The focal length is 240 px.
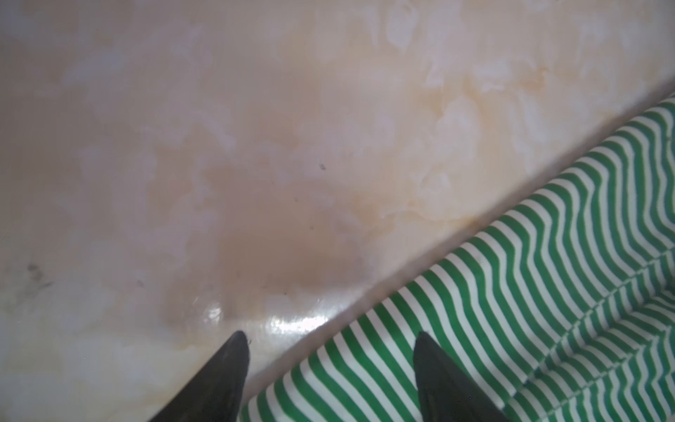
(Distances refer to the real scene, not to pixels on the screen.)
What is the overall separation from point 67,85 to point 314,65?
0.298 feet

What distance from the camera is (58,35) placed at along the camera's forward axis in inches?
3.28

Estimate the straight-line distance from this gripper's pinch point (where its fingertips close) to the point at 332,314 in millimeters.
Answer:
22

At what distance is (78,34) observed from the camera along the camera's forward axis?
0.084 m

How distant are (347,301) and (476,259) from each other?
0.069m

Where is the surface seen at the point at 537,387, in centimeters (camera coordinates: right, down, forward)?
(12.1, 9.7, 13.8)

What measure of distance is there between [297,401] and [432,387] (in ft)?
0.214

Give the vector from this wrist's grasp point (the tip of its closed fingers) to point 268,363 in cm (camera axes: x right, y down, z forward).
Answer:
(-2.9, 1.8, 2.0)

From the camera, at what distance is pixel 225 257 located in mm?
104

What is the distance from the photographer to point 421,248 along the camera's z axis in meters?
0.120

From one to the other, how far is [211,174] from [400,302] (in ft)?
0.339

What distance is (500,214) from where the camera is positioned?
12.5cm

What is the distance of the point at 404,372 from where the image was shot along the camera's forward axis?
0.386ft

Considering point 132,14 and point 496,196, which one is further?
point 496,196

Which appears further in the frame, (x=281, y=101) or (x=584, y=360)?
(x=584, y=360)

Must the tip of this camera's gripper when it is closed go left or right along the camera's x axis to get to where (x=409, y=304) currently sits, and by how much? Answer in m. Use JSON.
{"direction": "right", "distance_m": 0.040}

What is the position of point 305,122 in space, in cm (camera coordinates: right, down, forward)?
(-1.1, -3.5, 10.2)

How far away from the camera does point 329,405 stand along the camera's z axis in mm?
113

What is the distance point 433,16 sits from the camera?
0.344 ft

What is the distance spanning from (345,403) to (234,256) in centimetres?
8.5

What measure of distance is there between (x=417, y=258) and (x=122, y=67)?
146 mm

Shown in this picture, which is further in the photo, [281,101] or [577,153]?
[577,153]

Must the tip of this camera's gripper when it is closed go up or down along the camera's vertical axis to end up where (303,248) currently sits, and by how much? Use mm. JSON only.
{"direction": "up", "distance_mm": 35}

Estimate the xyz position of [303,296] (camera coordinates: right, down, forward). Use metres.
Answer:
(-0.013, 0.038, 0.113)

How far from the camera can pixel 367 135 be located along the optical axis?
0.107m
